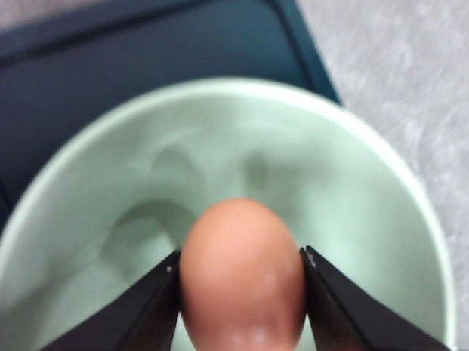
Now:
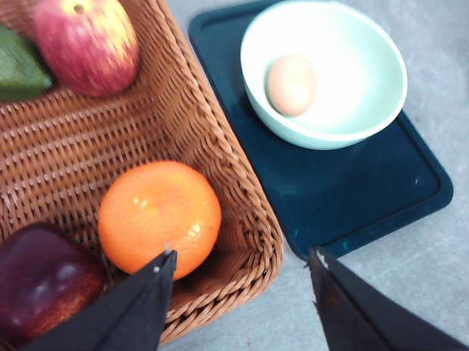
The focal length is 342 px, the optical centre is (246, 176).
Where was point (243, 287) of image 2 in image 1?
out of view
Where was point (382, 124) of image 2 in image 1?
out of view
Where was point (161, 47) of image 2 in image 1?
out of view
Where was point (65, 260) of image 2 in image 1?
out of view
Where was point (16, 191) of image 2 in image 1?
out of view
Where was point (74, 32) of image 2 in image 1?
out of view
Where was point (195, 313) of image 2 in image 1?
out of view
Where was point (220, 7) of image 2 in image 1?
[26, 14]
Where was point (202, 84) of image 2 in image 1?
out of view
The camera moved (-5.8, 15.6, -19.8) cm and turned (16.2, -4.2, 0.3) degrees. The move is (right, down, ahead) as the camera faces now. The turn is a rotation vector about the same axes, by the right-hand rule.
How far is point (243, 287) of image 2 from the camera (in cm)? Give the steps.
In image 1: out of view, so can't triangulate
Depth by eye ≈ 19.9 cm
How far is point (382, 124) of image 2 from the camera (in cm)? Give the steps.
In image 1: out of view, so can't triangulate
Depth by eye ≈ 26.9 cm
